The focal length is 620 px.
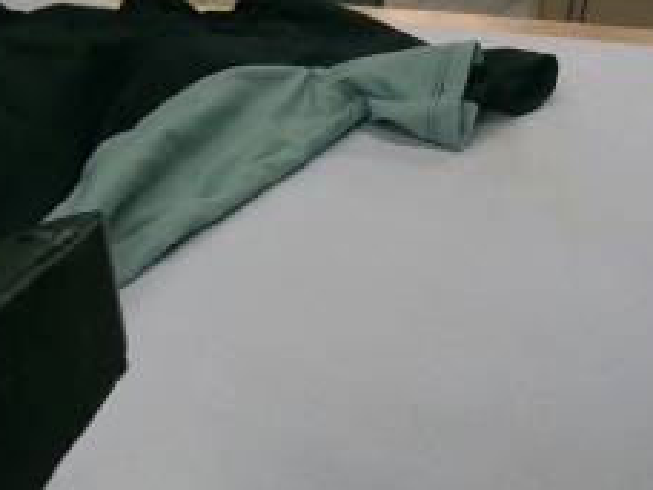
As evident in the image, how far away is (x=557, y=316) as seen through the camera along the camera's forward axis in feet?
0.627

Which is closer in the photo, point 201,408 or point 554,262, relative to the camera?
point 201,408

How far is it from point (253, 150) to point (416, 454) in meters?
0.166

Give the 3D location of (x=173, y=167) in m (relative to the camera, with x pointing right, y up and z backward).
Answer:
(-0.062, 0.032, -0.261)

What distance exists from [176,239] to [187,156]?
1.73 inches

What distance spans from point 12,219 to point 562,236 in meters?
0.211

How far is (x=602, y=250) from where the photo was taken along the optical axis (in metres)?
0.215

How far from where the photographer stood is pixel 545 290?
0.662ft

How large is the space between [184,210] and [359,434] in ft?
0.399

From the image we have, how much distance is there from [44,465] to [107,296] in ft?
0.073

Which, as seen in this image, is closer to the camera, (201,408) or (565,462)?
(565,462)

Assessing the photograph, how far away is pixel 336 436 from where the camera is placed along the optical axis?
165mm

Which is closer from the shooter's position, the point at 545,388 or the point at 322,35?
the point at 545,388

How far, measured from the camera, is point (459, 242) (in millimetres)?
229

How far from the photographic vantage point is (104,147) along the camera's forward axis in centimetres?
26.2

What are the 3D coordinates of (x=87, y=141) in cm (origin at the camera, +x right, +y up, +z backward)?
(-10.6, 4.6, -28.7)

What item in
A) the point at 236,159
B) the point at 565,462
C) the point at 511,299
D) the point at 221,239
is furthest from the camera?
the point at 236,159

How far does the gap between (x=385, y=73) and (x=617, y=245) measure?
14.0 centimetres

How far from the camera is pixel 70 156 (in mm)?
283

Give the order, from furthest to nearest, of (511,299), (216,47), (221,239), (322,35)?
(322,35) → (216,47) → (221,239) → (511,299)

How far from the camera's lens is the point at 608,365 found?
0.172 m

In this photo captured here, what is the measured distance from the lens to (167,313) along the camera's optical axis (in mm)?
215

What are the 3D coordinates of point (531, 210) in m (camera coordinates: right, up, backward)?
(0.081, 0.014, -0.240)
